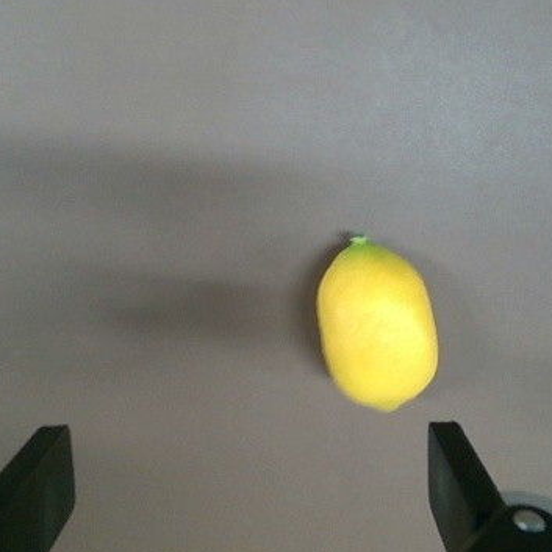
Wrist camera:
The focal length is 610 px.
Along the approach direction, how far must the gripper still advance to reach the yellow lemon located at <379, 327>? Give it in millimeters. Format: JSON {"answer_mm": 119}
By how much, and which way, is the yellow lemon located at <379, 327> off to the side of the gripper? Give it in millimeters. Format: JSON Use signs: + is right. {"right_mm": 53}
